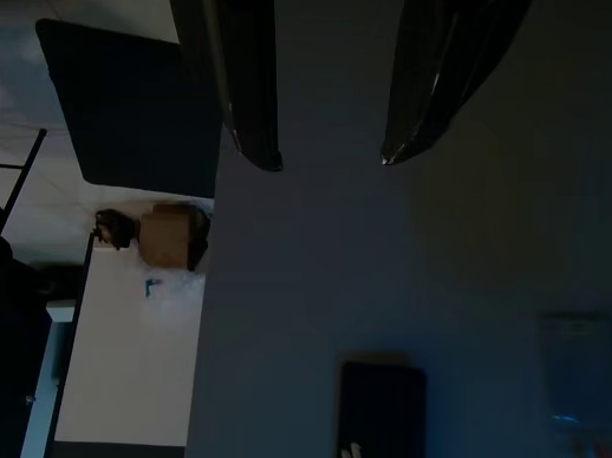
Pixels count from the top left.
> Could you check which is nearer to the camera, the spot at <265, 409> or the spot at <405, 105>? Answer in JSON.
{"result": "spot at <405, 105>"}
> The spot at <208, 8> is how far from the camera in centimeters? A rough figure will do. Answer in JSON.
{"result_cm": 6}
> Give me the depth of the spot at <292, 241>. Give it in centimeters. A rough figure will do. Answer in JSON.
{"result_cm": 39}
